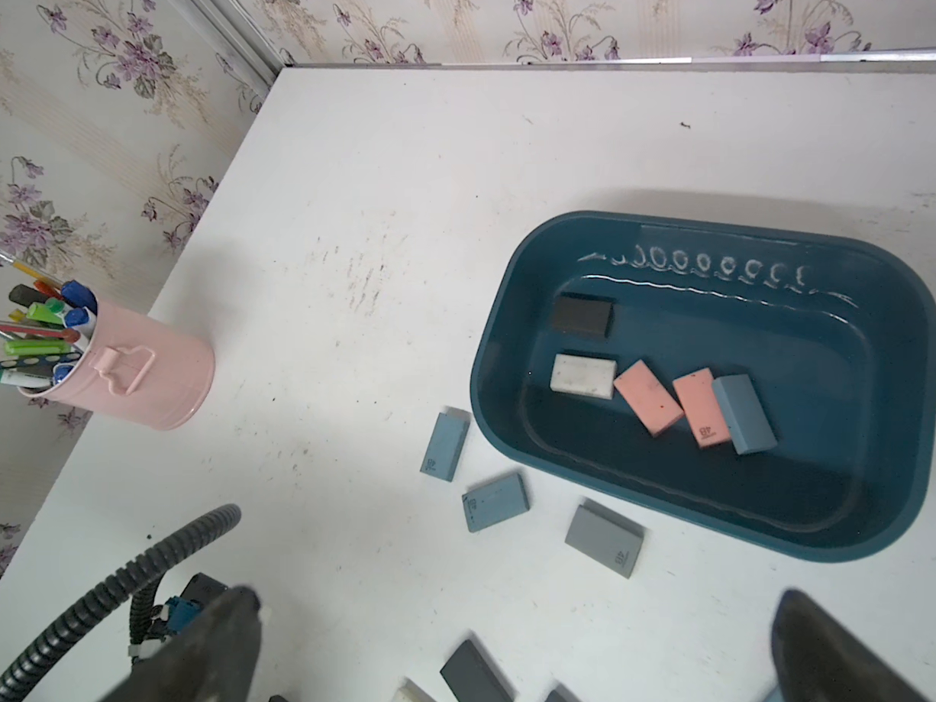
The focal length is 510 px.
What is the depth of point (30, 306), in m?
0.411
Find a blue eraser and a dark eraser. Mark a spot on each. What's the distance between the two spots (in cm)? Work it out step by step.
Blue eraser: pixel (497, 503), depth ~ 35.8 cm
Dark eraser: pixel (579, 315), depth ~ 38.6 cm
Gap across the image ~ 13.7 cm
Depth gap = 38.6 - 35.8 = 2.8 cm
Straight-line distance = sqrt(gap across the image**2 + depth gap**2) = sqrt(13.7**2 + 2.8**2) = 14.0 cm
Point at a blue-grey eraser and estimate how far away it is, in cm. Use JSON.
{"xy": [752, 432], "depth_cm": 31.1}
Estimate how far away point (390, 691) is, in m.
0.346
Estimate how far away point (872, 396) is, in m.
0.307
